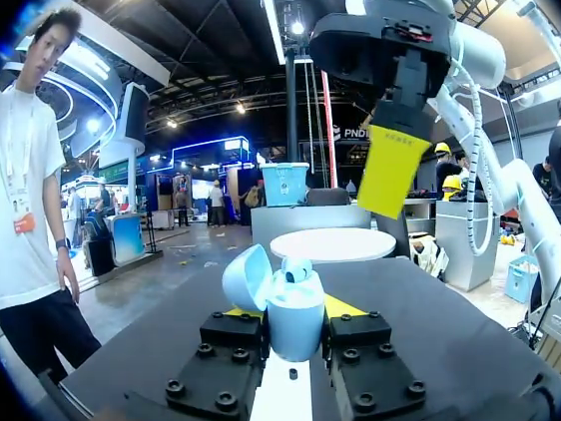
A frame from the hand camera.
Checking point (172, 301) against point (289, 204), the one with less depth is point (172, 301).
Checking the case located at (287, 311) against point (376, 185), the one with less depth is the case located at (287, 311).
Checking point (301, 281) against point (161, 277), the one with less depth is point (301, 281).
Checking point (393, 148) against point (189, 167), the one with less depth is point (393, 148).
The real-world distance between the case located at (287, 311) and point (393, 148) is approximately 99 millimetres.
